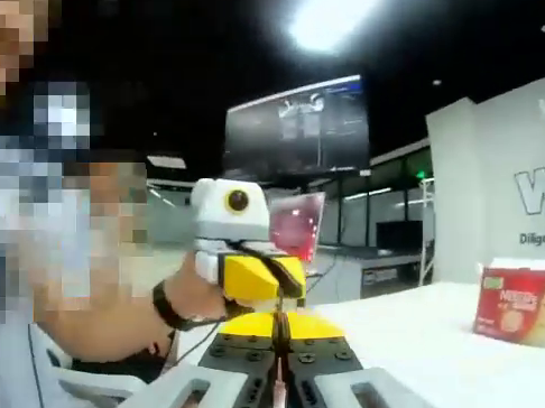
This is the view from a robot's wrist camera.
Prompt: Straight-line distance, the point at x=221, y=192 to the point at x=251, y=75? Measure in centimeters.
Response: 249.3 centimeters.

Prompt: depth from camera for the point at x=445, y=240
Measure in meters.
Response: 2.214 meters.

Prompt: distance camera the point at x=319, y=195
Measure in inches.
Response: 29.5 inches.

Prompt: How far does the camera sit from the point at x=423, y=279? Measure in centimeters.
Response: 232.6 centimeters.

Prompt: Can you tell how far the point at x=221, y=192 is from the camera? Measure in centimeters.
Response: 25.8 centimeters.

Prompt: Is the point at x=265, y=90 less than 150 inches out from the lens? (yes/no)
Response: Yes.

